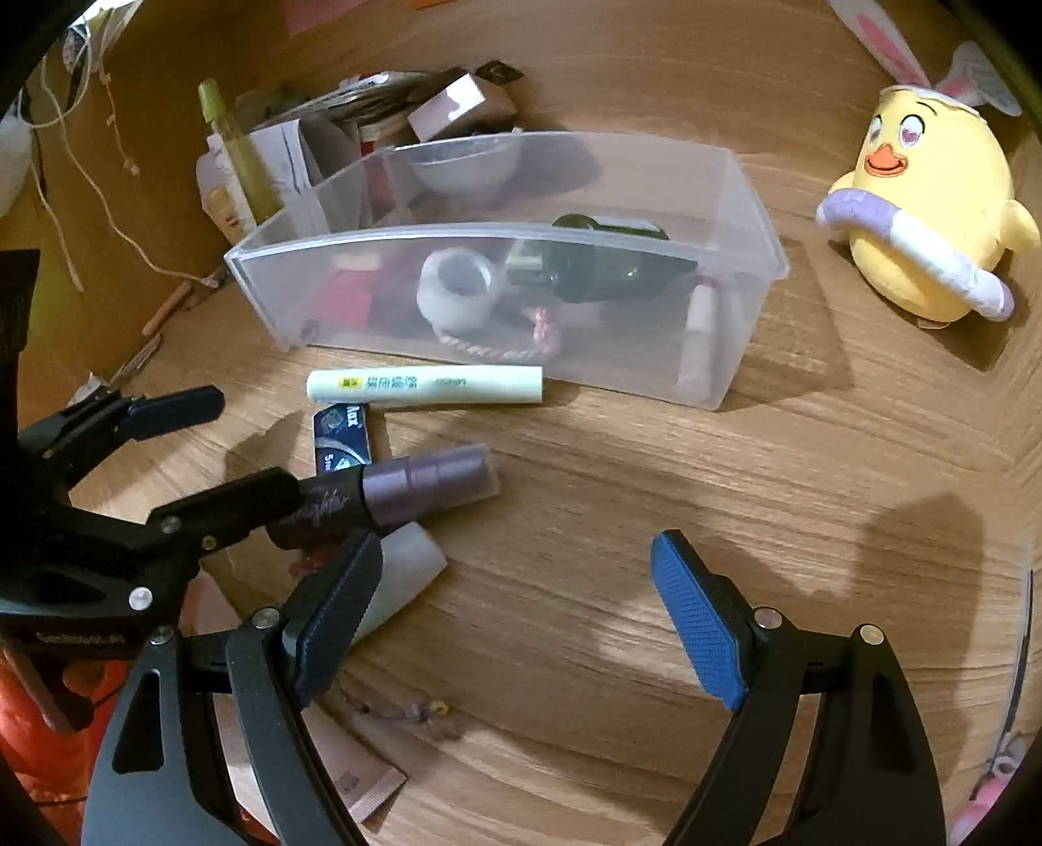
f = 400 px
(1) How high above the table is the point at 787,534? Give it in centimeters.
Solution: Its height is 0.0 cm.
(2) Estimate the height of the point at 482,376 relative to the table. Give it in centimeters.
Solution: It's 1.6 cm up.
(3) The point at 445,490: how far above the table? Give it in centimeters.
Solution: Its height is 1.5 cm.
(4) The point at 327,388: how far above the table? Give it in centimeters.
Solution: Its height is 2.1 cm.
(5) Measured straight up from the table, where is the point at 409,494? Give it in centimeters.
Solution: Its height is 1.9 cm.
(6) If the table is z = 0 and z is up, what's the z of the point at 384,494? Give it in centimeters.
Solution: It's 2.2 cm up.
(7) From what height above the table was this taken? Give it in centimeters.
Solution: It's 13.0 cm up.
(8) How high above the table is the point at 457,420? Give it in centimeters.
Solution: Its height is 0.0 cm.
